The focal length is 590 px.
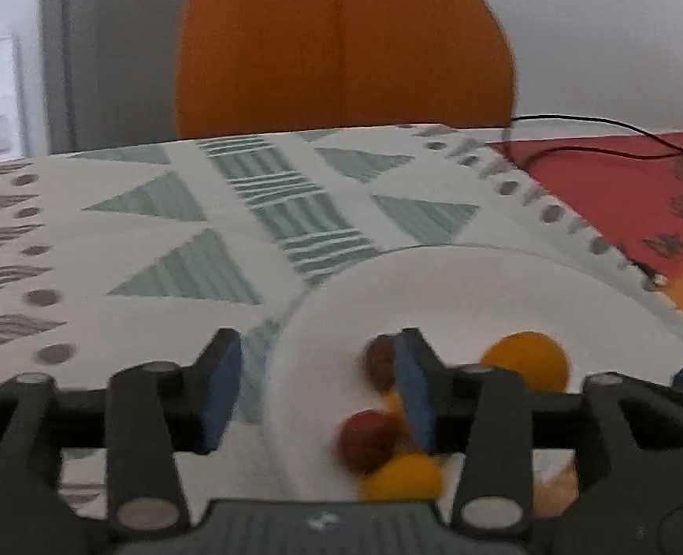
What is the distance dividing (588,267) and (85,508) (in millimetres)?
319

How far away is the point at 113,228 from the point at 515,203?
0.283 metres

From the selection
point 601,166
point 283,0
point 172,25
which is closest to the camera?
point 601,166

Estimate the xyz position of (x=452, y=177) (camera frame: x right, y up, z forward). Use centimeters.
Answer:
(8.8, 7.8, 45.3)

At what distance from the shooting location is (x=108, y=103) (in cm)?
152.3

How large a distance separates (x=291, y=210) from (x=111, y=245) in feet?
0.391

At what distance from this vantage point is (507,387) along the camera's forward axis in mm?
99

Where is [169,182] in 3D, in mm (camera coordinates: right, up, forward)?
(-120, 65, 394)

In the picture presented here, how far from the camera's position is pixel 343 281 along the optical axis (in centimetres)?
27.5

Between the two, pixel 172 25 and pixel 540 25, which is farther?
pixel 172 25

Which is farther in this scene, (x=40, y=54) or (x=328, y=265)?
(x=40, y=54)

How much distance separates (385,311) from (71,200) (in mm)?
226

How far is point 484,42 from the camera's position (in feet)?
2.462

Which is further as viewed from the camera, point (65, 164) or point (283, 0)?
point (283, 0)

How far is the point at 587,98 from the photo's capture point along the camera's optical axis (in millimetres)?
969

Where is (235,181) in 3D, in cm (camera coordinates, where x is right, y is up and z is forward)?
(-7.5, 6.7, 40.9)

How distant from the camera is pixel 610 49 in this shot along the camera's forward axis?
0.885 metres

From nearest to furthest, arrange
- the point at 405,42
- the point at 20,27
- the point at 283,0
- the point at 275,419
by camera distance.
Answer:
1. the point at 275,419
2. the point at 283,0
3. the point at 405,42
4. the point at 20,27

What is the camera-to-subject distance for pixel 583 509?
0.201 feet

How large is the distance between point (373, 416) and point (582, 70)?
949 millimetres

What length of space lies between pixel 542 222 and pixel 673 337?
156mm

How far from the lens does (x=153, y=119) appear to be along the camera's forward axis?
1.608 meters

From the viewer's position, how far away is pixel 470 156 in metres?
0.476
